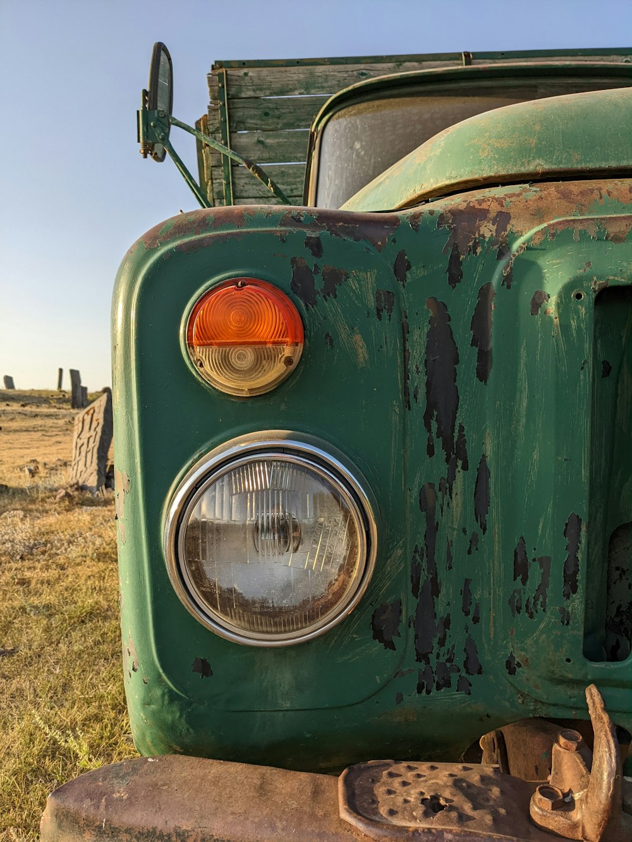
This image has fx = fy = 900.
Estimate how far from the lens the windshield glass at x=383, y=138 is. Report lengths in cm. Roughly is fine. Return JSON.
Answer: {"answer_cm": 216}
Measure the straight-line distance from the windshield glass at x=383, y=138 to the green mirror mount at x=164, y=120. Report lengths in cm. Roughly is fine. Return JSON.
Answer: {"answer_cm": 52}
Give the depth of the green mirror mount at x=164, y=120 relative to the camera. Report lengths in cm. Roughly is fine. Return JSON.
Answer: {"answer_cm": 207}
